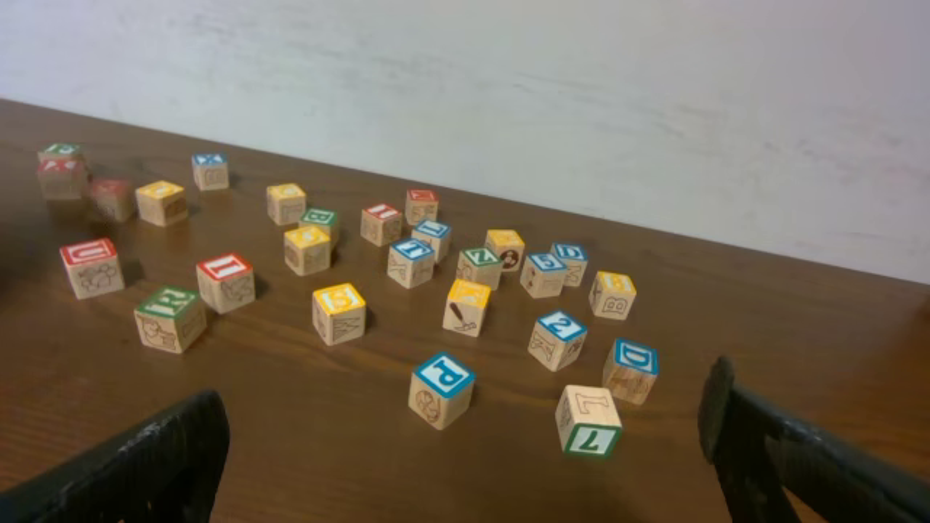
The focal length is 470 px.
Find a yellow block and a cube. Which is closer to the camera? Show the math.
Yellow block: at (340, 298), depth ≈ 34.5 cm
Cube: at (589, 426), depth ≈ 28.4 cm
Depths: 28.4 < 34.5
Closer: cube
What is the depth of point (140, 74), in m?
0.610
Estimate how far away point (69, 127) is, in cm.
60.5
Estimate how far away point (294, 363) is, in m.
0.325
